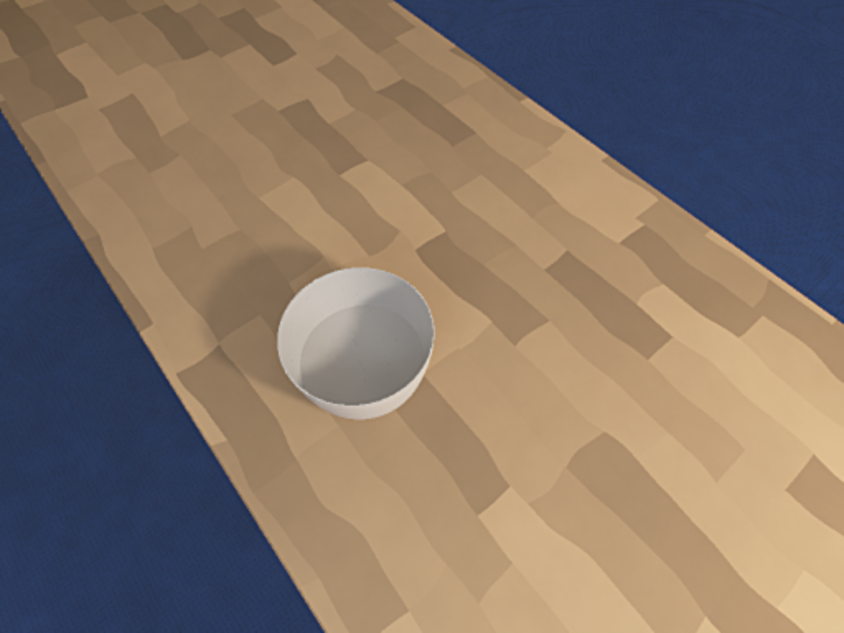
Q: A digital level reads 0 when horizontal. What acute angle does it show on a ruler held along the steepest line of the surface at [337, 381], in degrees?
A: 0°
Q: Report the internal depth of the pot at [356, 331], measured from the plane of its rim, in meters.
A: 0.058 meters
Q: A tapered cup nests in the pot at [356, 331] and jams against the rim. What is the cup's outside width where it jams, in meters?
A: 0.145 meters
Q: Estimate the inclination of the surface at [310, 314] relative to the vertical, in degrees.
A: 10°
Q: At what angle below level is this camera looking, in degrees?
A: 60°
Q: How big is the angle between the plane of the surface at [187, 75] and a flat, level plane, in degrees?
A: 0°
